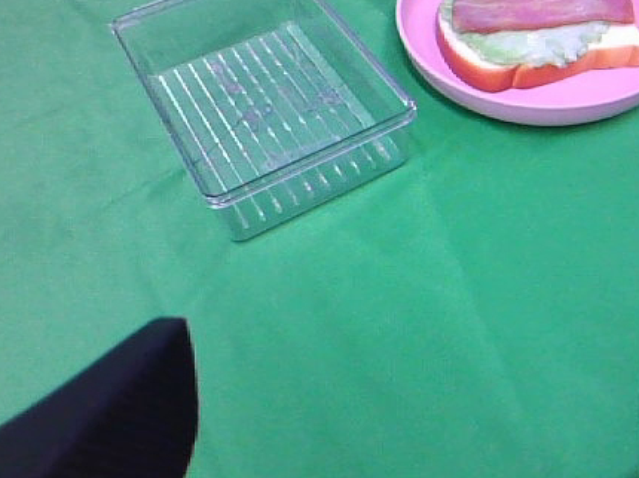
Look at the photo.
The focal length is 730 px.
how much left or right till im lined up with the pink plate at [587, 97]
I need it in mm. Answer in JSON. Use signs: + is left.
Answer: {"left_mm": -121}
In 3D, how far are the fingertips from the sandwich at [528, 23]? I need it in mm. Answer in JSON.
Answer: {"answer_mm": 419}
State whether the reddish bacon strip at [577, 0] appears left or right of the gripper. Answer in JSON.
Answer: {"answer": "right"}
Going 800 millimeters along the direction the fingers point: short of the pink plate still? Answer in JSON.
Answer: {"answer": false}
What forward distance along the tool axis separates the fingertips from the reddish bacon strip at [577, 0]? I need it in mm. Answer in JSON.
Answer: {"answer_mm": 422}
